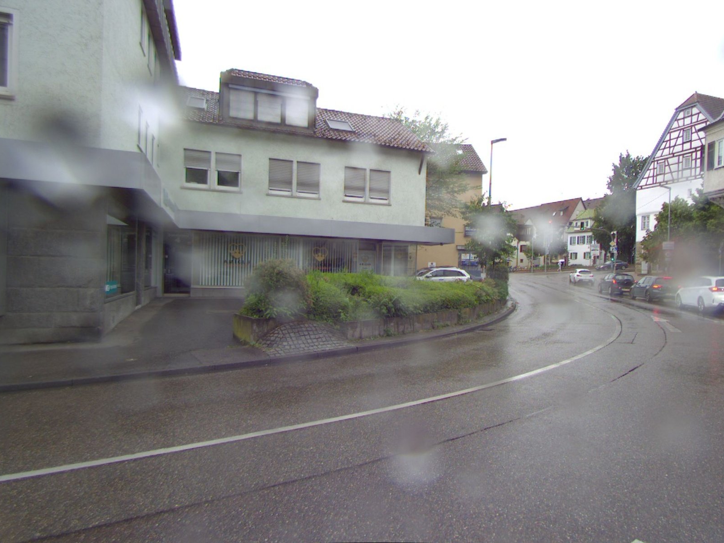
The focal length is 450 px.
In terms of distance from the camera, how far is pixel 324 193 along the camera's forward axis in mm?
19522

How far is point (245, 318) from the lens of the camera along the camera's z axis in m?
9.42

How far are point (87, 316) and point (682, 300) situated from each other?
22.2 m

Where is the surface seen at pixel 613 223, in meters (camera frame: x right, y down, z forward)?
(40.76, -7.52, 70.38)

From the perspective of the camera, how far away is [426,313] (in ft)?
40.5

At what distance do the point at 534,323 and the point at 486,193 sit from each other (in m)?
8.06

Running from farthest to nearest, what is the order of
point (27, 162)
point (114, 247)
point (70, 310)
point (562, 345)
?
point (114, 247), point (562, 345), point (70, 310), point (27, 162)

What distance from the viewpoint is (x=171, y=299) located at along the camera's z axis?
51.3ft

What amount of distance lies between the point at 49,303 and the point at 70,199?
194 cm

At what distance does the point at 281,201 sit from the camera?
18956mm

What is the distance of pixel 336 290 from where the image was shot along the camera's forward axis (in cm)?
1079

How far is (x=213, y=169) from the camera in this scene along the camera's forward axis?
18.2 metres

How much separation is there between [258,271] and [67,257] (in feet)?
11.6

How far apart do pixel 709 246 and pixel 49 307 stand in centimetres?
3914

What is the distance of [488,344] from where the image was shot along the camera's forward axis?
991cm

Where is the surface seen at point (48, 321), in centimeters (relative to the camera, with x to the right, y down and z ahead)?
(-592, 91, 871)

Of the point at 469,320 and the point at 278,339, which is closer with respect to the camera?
the point at 278,339

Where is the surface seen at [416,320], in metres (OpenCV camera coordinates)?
(1.48, 1.27, 11.97)

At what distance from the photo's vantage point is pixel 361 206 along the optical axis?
20047 millimetres

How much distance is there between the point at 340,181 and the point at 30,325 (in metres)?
13.2

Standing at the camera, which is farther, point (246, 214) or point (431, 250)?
point (431, 250)

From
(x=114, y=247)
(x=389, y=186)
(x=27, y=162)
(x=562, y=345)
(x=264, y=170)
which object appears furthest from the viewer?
(x=389, y=186)

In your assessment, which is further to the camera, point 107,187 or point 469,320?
point 469,320
